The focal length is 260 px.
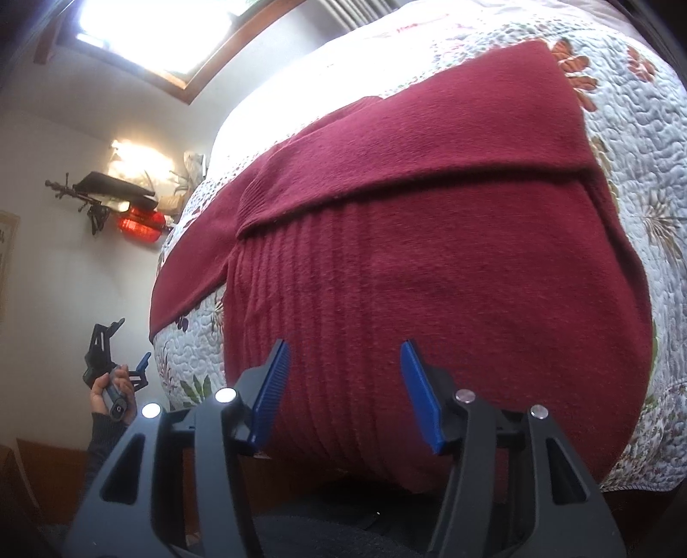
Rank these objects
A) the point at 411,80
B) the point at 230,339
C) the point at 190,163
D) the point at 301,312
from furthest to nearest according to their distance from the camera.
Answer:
the point at 190,163 → the point at 411,80 → the point at 230,339 → the point at 301,312

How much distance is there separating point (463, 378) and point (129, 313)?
8.634ft

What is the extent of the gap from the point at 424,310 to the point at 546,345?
91 mm

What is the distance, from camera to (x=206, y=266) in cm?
38.5

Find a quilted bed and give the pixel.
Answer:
(636, 142)

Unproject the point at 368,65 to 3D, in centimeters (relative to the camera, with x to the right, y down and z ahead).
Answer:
(7.6, -70.7, 64.4)

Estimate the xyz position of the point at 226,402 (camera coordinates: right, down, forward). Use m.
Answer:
(-0.037, 0.038, 0.070)

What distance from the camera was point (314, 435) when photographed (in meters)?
0.22

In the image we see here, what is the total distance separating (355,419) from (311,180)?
0.725ft

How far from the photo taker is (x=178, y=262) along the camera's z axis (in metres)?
0.43

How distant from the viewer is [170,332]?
0.42 m

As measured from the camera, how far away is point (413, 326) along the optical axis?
0.18 m

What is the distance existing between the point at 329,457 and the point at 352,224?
0.754 feet

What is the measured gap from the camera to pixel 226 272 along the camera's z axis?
13.61 inches

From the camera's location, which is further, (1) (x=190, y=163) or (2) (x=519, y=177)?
(1) (x=190, y=163)

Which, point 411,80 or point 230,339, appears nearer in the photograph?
point 230,339

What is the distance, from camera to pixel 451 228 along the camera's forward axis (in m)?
0.17

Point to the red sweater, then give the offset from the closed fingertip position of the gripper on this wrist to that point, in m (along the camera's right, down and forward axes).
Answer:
[430, 275], offset (0.057, -0.041, 0.046)

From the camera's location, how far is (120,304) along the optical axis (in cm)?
172.6
